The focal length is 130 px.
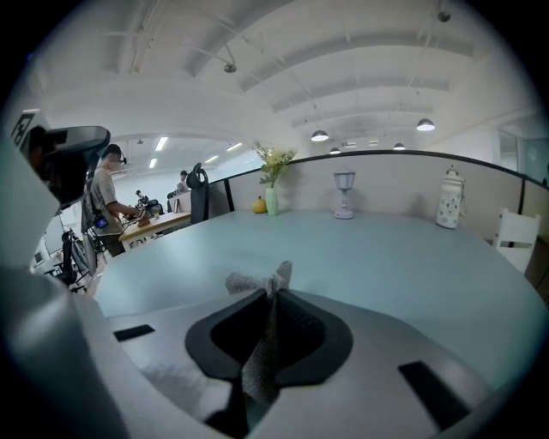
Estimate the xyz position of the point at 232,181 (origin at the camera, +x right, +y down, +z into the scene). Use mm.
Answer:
(-308, -298, 867)

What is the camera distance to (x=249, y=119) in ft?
9.89

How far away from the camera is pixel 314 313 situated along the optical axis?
64mm

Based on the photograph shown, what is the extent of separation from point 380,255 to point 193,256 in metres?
0.44

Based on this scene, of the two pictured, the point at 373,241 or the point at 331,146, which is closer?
the point at 373,241

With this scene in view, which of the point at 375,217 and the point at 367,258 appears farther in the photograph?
the point at 375,217

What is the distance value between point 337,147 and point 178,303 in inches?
261.11

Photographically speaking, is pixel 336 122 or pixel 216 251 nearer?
pixel 216 251

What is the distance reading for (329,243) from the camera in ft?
0.96

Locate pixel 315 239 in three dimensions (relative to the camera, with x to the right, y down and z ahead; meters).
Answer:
(0.102, 0.042, 0.320)

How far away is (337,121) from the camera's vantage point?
3.94 metres

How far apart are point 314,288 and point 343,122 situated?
612.7cm

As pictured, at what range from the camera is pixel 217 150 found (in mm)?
4611

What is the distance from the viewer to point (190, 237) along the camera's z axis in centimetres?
45.2

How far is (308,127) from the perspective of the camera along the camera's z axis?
4.43 m

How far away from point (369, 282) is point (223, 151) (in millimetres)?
5988

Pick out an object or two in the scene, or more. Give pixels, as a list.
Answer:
- grey woven cloth (256, 282)

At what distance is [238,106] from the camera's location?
2651 millimetres
